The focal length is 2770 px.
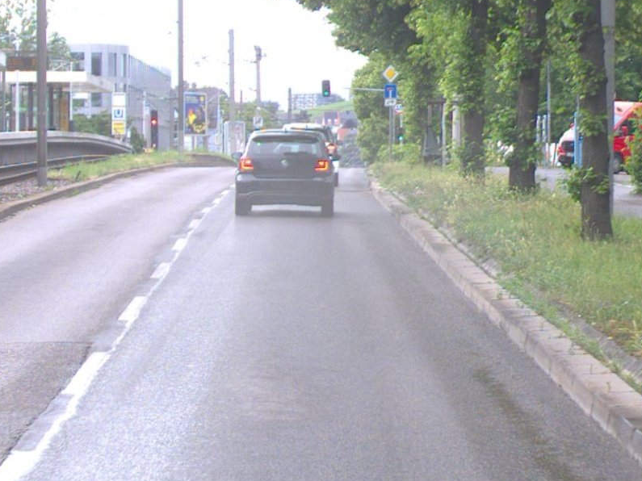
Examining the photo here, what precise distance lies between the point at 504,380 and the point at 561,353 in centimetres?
153

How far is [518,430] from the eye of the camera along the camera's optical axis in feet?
51.9

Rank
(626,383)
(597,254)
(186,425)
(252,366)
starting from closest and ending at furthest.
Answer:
(186,425) → (626,383) → (252,366) → (597,254)

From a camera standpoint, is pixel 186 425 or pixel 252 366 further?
pixel 252 366

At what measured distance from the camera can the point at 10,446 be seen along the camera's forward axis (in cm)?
1447

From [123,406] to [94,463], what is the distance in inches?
113

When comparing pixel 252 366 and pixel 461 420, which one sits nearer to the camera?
pixel 461 420

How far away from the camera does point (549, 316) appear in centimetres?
2222

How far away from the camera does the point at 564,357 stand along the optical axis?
787 inches

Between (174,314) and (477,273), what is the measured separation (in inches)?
283

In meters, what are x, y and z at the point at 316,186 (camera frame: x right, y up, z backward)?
(-0.08, 0.87, -45.19)

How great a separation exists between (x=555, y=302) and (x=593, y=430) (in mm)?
7588

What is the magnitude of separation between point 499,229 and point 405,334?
11276 mm

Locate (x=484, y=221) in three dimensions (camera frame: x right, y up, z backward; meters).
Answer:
(2.14, 0.25, -36.27)

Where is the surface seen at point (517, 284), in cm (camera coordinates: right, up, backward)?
(186, -41, -2621)

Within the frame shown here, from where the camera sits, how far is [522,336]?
2202 centimetres

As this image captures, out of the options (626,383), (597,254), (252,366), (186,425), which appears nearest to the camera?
(186,425)

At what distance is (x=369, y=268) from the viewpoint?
30693 mm

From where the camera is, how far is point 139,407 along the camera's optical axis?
54.1 ft

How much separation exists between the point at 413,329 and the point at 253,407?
6031 mm

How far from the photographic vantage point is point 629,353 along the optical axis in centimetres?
1832

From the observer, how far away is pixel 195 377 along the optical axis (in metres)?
18.4

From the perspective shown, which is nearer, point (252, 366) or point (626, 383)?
point (626, 383)
